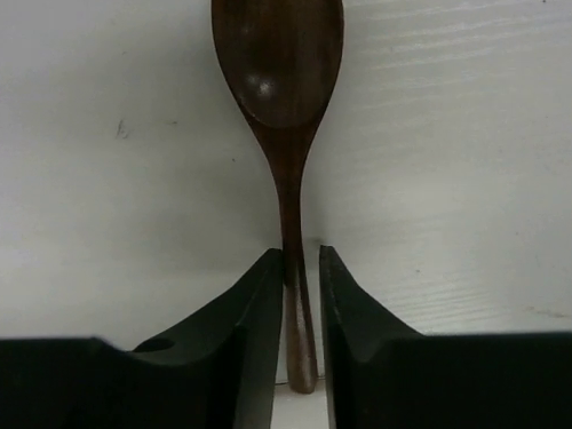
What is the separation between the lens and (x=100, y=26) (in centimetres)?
12.3

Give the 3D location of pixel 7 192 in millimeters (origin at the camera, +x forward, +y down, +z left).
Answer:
(150, -7, 89)

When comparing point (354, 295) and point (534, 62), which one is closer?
point (354, 295)

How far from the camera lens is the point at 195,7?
11.9cm

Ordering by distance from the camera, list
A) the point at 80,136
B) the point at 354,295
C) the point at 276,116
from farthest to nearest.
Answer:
the point at 80,136 → the point at 276,116 → the point at 354,295

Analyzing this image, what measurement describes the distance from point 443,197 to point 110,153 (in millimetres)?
106

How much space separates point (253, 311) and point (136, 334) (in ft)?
0.34

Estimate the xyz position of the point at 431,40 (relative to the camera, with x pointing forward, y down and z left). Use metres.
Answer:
(0.120, -0.048, -0.040)

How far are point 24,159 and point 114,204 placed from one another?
0.097ft

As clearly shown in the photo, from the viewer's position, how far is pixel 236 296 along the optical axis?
0.331 feet

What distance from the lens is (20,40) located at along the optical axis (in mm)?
125

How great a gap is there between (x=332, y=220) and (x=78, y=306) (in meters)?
0.10

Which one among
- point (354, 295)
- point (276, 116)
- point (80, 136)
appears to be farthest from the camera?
point (80, 136)

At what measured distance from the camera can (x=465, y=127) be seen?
0.435ft

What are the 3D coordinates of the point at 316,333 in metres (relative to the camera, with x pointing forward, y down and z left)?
(0.171, 0.045, -0.012)

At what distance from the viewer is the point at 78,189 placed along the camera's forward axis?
0.15 m

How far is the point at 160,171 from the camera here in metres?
0.14

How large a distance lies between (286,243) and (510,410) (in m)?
0.12

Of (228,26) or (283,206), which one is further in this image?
(283,206)

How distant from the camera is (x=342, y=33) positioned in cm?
11.2

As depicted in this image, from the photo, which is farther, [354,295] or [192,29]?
[192,29]

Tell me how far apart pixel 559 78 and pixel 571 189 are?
1.53 inches

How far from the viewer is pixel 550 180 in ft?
0.46
